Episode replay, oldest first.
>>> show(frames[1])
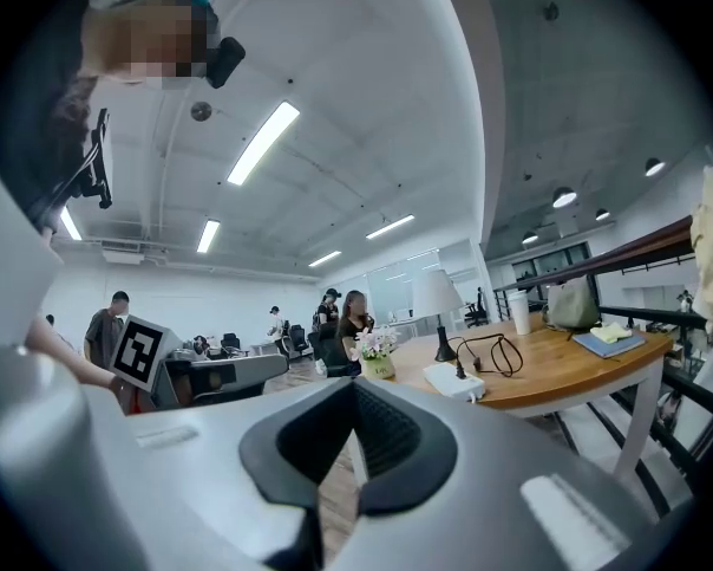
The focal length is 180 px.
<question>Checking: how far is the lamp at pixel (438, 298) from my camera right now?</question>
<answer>62 centimetres.</answer>
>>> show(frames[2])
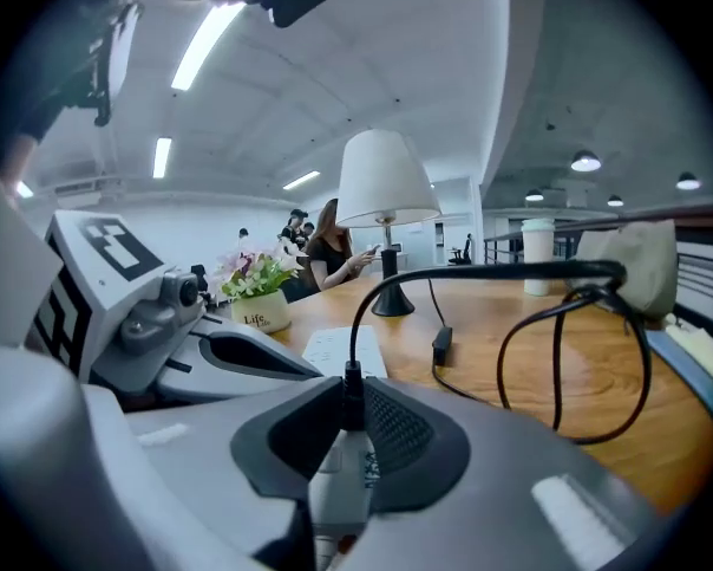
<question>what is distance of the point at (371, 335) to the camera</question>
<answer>22 centimetres.</answer>
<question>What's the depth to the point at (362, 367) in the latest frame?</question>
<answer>16 centimetres.</answer>
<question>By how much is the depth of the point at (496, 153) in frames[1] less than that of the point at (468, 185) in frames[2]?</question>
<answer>220 centimetres.</answer>
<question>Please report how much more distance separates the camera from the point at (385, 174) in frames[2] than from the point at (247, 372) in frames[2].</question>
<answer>17 centimetres.</answer>
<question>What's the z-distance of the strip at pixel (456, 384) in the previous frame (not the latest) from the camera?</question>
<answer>36 centimetres.</answer>
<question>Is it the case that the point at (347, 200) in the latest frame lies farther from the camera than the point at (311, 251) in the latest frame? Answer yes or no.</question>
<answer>No.</answer>
